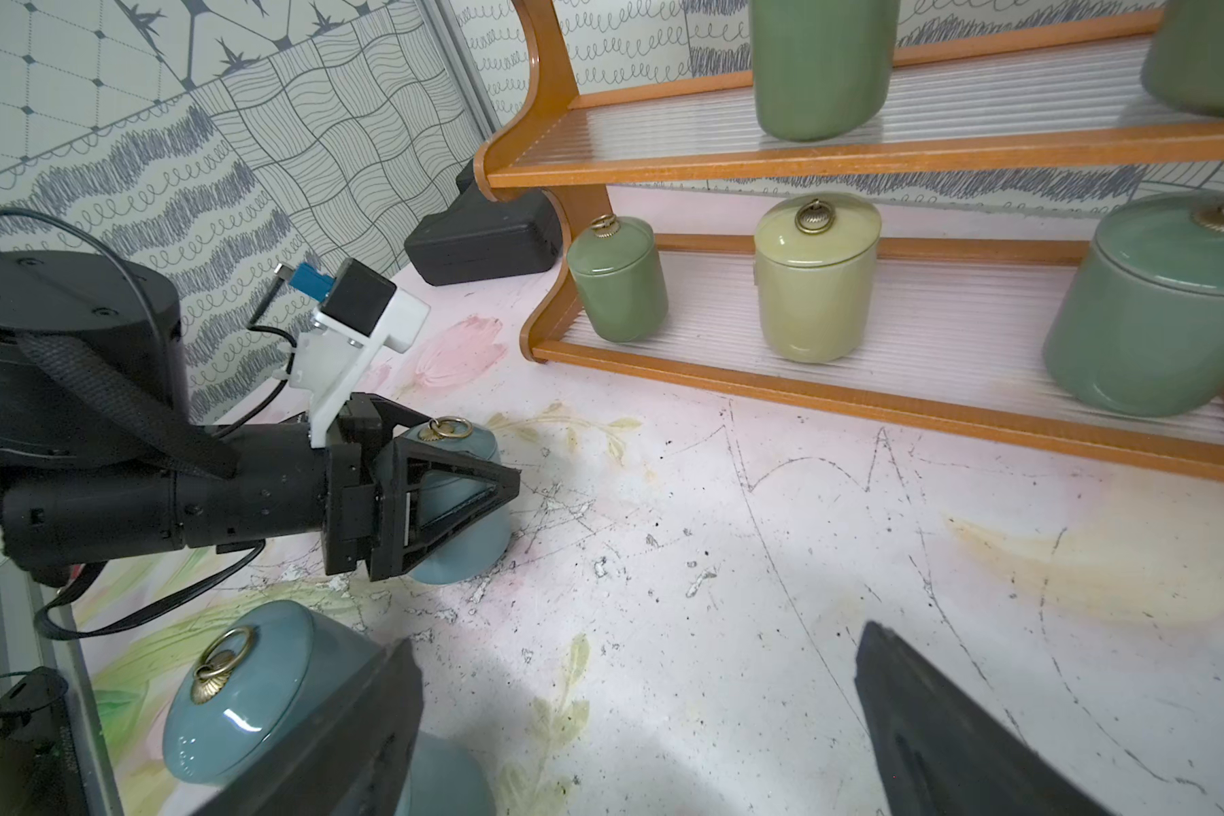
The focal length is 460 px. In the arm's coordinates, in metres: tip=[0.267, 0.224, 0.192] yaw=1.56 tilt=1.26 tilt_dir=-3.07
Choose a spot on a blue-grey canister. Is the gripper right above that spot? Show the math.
Blue-grey canister: at (462, 544)
Where the gripper would land: (724, 791)
Offset right in the image ≈ -0.147 m
Offset up in the image ≈ 0.113 m
Image right, in the arm's axes = (cos(yaw), sin(yaw)) = (cos(1.56), sin(1.56)) = (0.011, 1.000)
Image up, in the arm's axes = (-sin(yaw), cos(yaw)) = (-1.000, 0.011)
Move = offset right × image right + offset up × image up = -0.147 × (0.011, 1.000) + 0.113 × (-1.000, 0.011) = (-0.115, -0.146) m
New position = tip + move = (0.267, 0.224) + (-0.115, -0.146) = (0.152, 0.078) m
Length of the move = √((-0.115)² + (-0.146)²) = 0.186 m
Lined up (within 0.02 m)? 0.186 ≥ 0.02, so no
